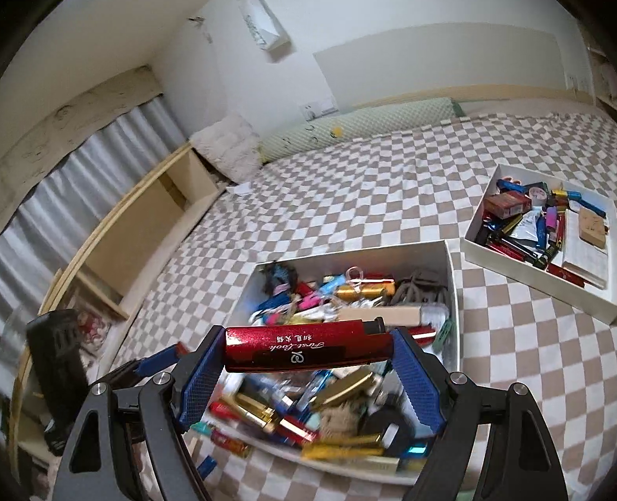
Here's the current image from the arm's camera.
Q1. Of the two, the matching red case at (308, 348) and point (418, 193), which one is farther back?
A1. Point (418, 193) is the more distant one.

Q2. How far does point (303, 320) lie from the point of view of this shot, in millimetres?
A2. Maybe 291 mm.

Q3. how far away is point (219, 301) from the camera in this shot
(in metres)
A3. 0.512 m from the camera.

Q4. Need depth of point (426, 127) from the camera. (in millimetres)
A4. Close to 696 mm.

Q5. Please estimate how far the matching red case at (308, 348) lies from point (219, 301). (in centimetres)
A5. I'd say 46.6 cm.

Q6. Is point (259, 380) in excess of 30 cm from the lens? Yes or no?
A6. no

